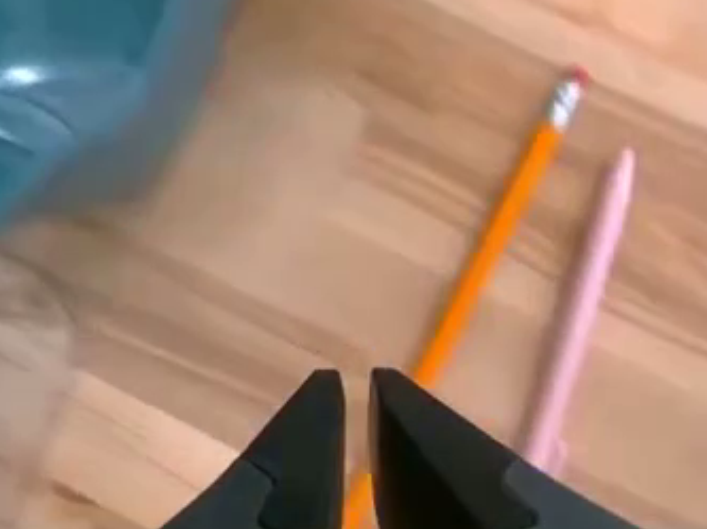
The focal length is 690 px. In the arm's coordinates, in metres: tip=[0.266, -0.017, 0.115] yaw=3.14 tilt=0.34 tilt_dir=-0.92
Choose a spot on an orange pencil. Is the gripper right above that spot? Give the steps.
Orange pencil: pixel (525, 179)
Where the gripper would land: (407, 300)
Error right in the picture: about 0.037 m
Error up in the picture: about 0.041 m
Picture right, in the arm's axes = (cos(yaw), sin(yaw)) = (cos(3.14), sin(3.14)) = (-1.000, 0.002)
Picture up, in the arm's axes = (-sin(yaw), cos(yaw)) = (-0.002, -1.000)
Move = error right * picture right + error up * picture up = 0.037 * (-1.000, 0.002) + 0.041 * (-0.002, -1.000) = (-0.037, -0.041) m
New position = tip + move = (0.266, -0.017) + (-0.037, -0.041) = (0.229, -0.058) m
Distance to move = sqrt((-0.037)^2 + (-0.041)^2) = 0.055 m
Lined up (within 0.02 m)? 0.055 >= 0.02, so no
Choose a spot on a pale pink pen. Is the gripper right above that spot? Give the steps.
Pale pink pen: pixel (582, 300)
Where the gripper would land: (407, 300)
Error right in the picture: about 0.057 m
Error up in the picture: about 0.001 m
Picture right, in the arm's axes = (cos(yaw), sin(yaw)) = (cos(3.14), sin(3.14)) = (-1.000, 0.002)
Picture up, in the arm's axes = (-sin(yaw), cos(yaw)) = (-0.002, -1.000)
Move = error right * picture right + error up * picture up = 0.057 * (-1.000, 0.002) + 0.001 * (-0.002, -1.000) = (-0.057, -0.001) m
New position = tip + move = (0.266, -0.017) + (-0.057, -0.001) = (0.209, -0.018) m
Distance to move = sqrt((-0.057)^2 + (-0.001)^2) = 0.057 m
Lined up (within 0.02 m)? 0.057 >= 0.02, so no
